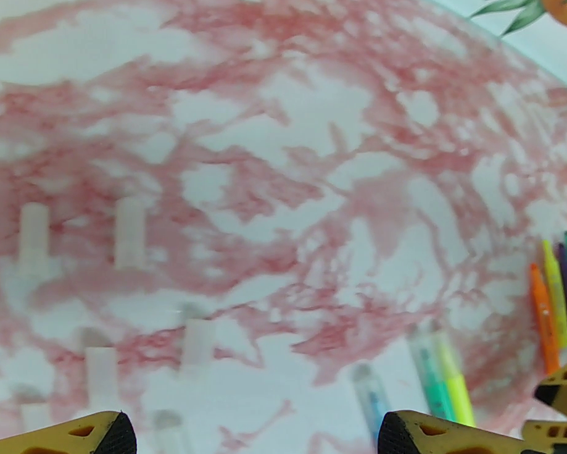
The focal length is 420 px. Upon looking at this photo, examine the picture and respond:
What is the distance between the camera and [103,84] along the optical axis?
0.223 meters

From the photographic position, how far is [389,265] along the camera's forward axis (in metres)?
0.278

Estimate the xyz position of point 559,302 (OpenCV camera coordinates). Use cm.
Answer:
(29.3, 7.8, 35.7)

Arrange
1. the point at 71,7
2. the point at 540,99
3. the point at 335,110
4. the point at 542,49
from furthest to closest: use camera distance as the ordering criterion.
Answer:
1. the point at 542,49
2. the point at 540,99
3. the point at 335,110
4. the point at 71,7

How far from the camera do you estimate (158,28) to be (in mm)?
250

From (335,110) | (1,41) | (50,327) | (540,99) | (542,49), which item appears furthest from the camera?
(542,49)

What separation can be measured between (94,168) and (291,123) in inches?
5.16

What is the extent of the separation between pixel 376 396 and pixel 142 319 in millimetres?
152

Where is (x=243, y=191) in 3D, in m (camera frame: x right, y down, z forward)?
(-0.023, -0.021, 0.244)

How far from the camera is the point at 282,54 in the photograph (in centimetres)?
28.9

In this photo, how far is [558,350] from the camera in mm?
352

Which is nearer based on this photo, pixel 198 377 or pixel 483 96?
pixel 198 377

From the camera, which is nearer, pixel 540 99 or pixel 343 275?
pixel 343 275

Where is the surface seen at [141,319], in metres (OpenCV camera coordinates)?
(-0.071, 0.047, 0.200)

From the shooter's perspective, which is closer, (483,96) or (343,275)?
(343,275)

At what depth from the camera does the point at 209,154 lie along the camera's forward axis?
0.793 ft

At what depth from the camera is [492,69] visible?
44.1 cm

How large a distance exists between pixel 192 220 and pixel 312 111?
119 millimetres

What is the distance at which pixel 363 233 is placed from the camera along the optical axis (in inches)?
10.81

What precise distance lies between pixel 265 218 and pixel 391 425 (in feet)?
0.558

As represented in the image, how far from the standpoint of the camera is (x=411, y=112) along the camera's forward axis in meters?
0.334

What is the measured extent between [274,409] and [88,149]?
178 millimetres

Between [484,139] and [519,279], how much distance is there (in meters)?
0.141
